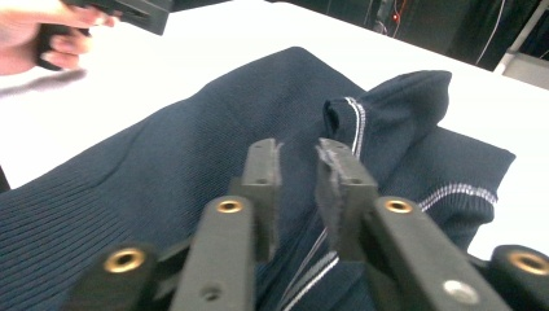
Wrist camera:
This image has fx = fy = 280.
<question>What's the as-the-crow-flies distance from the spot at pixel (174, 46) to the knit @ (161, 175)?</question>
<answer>Approximately 26.1 cm.</answer>
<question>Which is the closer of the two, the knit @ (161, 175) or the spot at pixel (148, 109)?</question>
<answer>That would be the knit @ (161, 175).</answer>
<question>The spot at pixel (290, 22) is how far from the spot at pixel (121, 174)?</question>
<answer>Looks like 41.3 cm.</answer>
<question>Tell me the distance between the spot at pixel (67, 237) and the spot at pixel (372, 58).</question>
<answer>Close to 40.7 cm.</answer>
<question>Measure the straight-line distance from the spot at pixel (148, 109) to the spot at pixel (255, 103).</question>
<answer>Somewhere around 11.3 cm.</answer>
